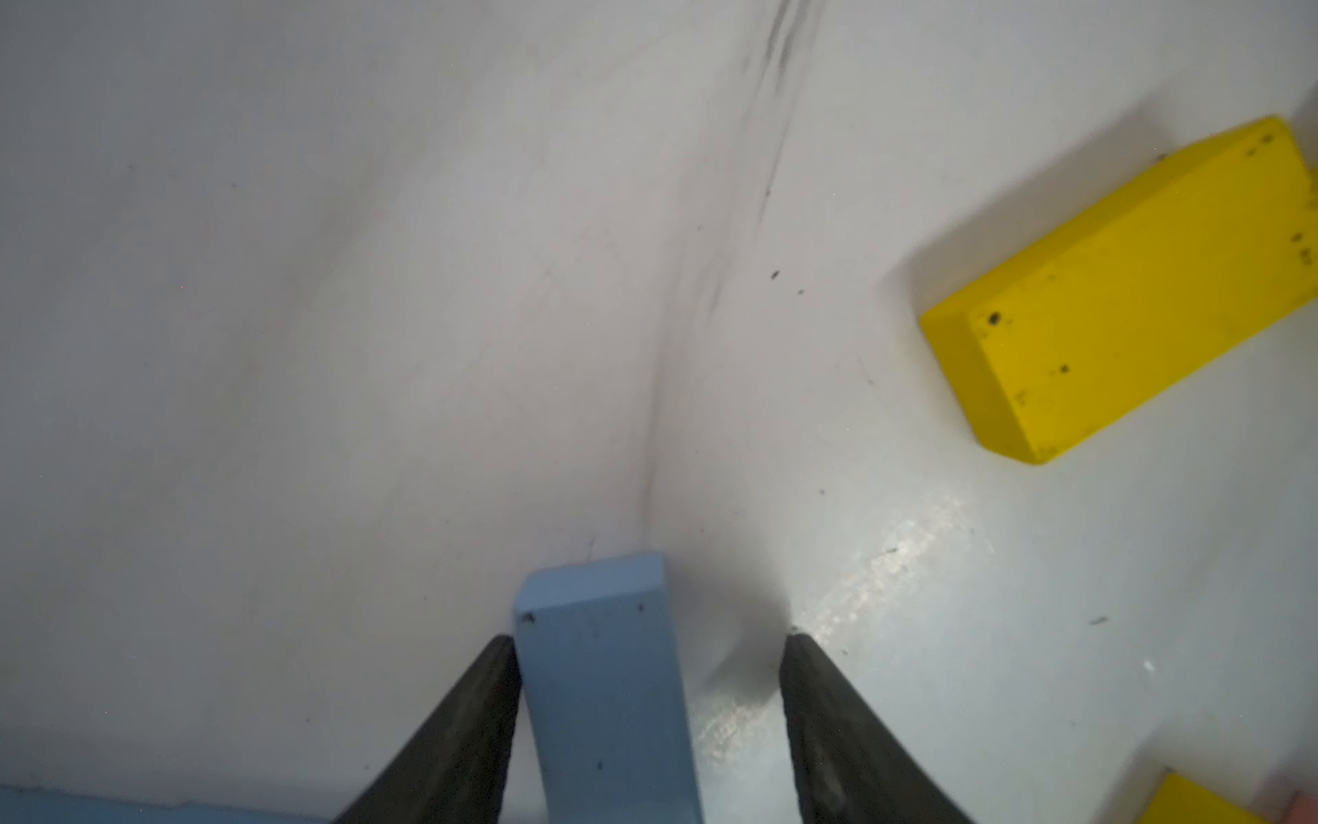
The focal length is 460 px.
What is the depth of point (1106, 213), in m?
0.081
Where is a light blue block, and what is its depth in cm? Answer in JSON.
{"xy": [592, 619], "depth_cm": 8.1}
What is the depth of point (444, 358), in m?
0.092
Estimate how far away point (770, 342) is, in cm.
9.1
